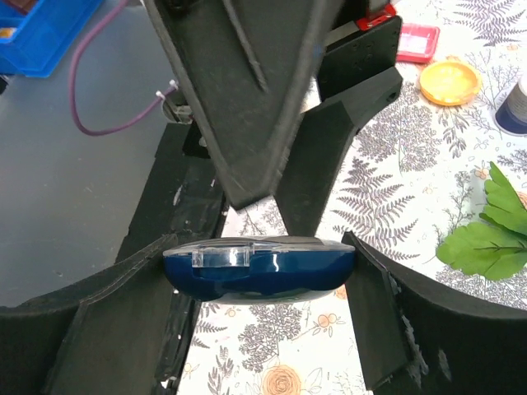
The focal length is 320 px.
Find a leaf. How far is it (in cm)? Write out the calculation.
Location: (480, 248)
Edge pixels: (476, 274), (490, 226)
Span in the image = sqrt((490 - 476)^2 + (274 - 226)^2) = 50 px
Real span: about 5.2 cm
Distance = focal length * real span / span in the image = 320 * 5.2 / 50 = 33.3 cm
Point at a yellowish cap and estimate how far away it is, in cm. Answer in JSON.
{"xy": [450, 82], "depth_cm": 43.4}
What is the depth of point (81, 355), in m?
0.068
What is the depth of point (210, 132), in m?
0.099
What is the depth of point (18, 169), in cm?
52.2
